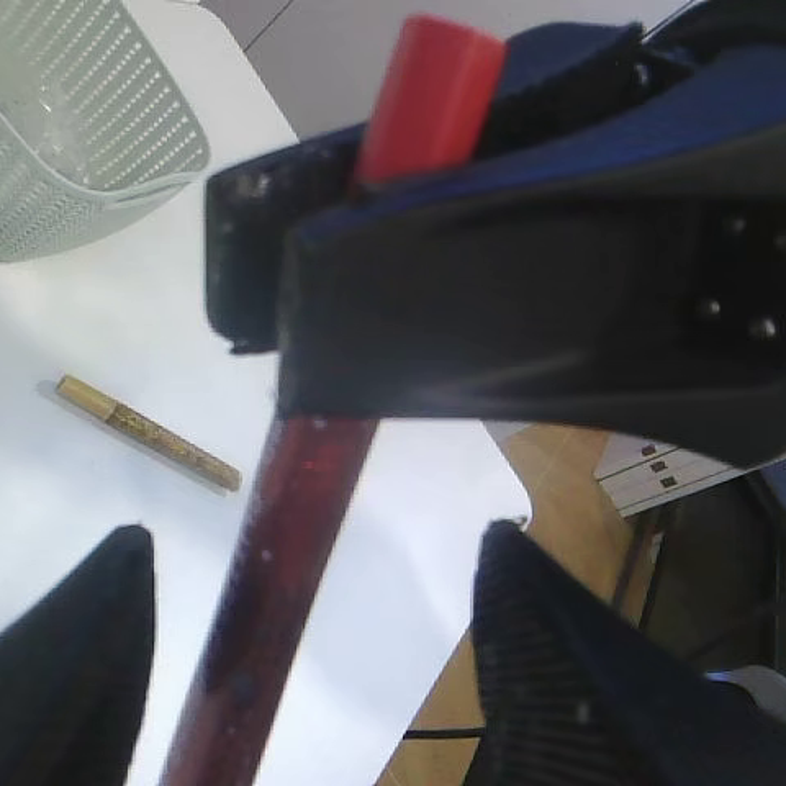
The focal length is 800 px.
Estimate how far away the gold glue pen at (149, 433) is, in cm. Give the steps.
Actual size ≈ 12.6 cm
Edges: (59, 382), (239, 484)
Apparent size = sqrt((239 - 59)^2 + (484 - 382)^2) = 207 px
Depth = focal length * actual size / apparent size = 800 * 12.6 / 207 = 48.7 cm
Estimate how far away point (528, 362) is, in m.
0.088
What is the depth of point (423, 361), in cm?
8.6
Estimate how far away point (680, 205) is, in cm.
8.1
